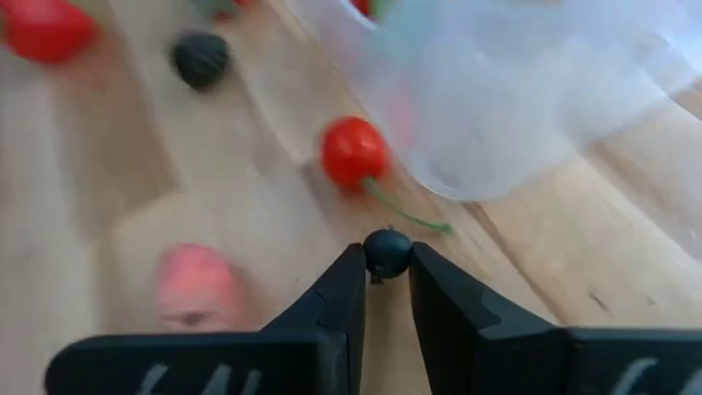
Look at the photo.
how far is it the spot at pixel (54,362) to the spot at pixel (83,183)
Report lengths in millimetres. 147 millimetres
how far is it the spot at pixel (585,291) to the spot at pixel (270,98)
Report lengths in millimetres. 142 millimetres
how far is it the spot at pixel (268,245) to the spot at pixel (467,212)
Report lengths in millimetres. 72 millimetres
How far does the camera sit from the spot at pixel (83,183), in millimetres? 152 millimetres
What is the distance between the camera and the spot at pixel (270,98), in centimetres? 16.1 centimetres
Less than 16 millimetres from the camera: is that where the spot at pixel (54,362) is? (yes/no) no
